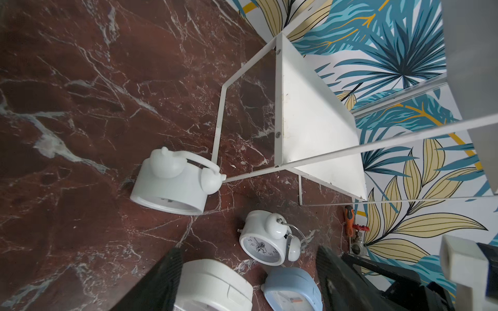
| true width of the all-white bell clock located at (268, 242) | 10 centimeters |
